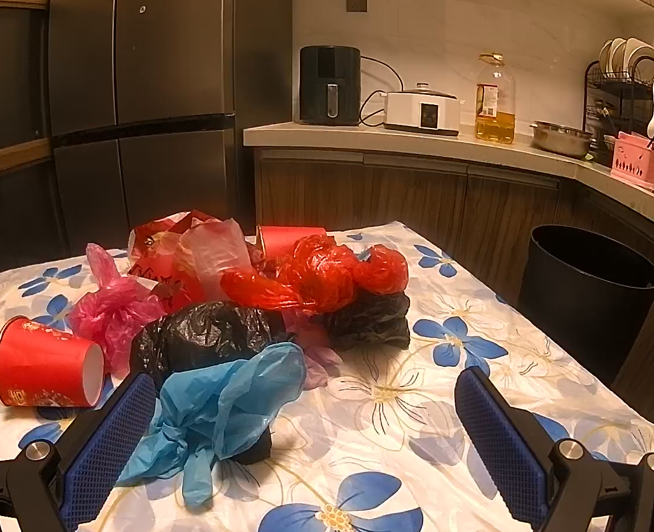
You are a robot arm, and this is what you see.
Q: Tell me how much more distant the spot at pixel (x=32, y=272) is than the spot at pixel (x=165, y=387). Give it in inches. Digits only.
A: 9.6
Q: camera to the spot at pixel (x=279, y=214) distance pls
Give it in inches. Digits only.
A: 42.5
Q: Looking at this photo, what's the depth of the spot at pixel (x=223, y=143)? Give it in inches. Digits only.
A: 34.5
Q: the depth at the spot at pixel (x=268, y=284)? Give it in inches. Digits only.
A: 10.5
